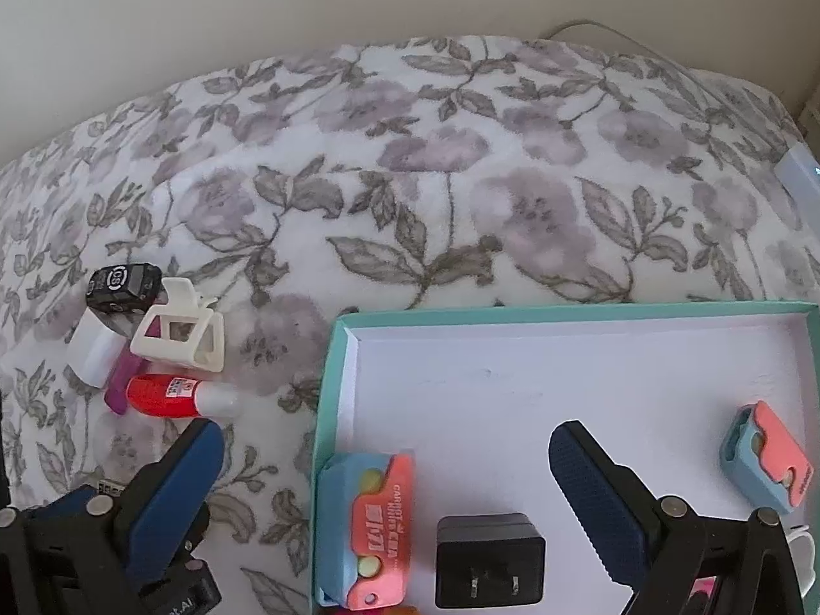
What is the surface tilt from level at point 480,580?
Approximately 1°.
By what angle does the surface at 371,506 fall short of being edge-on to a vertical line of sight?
Approximately 67°.
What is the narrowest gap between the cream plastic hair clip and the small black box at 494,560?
Approximately 141 mm.
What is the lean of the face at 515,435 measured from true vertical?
Approximately 90°.
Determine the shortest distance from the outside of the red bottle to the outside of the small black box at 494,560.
Approximately 116 mm.
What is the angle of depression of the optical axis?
Approximately 68°.
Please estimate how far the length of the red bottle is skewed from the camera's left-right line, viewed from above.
Approximately 4°.
